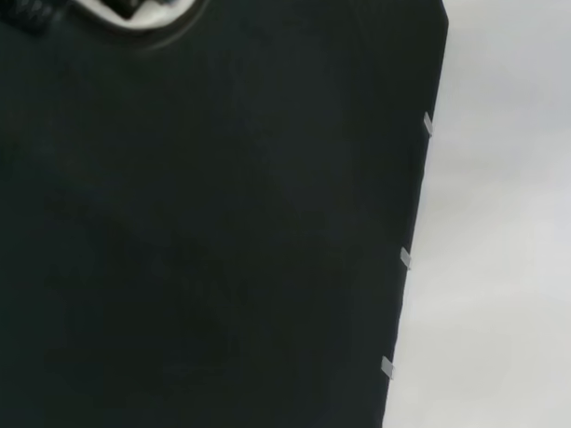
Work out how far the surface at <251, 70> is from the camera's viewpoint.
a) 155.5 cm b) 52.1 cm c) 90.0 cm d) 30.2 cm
b) 52.1 cm
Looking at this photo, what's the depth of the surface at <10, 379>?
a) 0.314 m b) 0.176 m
a) 0.314 m
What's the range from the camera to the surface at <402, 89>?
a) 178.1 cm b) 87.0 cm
b) 87.0 cm
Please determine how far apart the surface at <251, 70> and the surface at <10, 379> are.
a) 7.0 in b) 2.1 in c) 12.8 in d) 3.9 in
c) 12.8 in
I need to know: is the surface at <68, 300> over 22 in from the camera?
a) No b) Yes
a) No
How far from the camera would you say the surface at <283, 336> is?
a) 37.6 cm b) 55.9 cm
b) 55.9 cm
